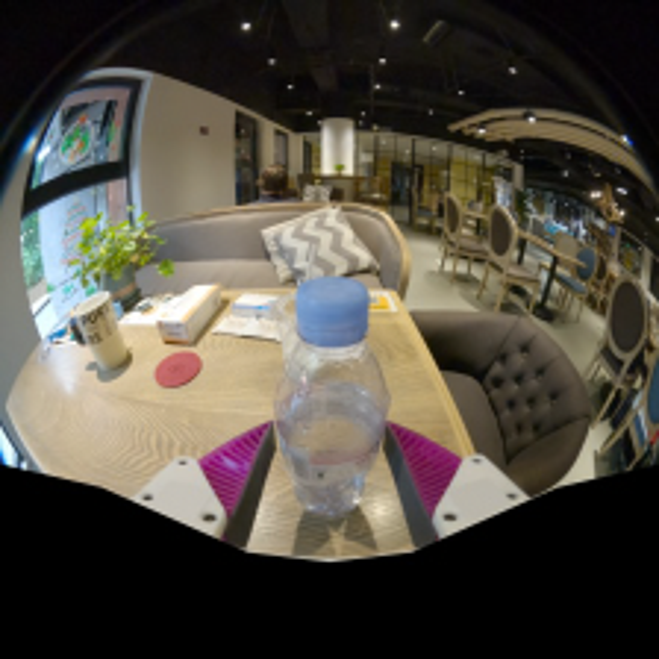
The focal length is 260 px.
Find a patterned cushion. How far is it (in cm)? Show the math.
Position in the image: (328, 233)
Endpoints: (285, 261), (355, 238)
Apparent size = sqrt((355 - 285)^2 + (261 - 238)^2) = 74 px
Actual size ≈ 36.4 cm
Distance from the camera = focal length * actual size / apparent size = 260 * 36.4 / 74 = 127.9 cm
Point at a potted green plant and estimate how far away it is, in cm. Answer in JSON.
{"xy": [127, 242], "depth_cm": 46.3}
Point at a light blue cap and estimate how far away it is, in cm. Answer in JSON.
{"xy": [333, 313], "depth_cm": 8.9}
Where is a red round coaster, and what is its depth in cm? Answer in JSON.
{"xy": [177, 369], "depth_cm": 36.7}
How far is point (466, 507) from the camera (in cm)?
6.1
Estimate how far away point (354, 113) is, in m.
3.758
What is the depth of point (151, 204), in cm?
152.0
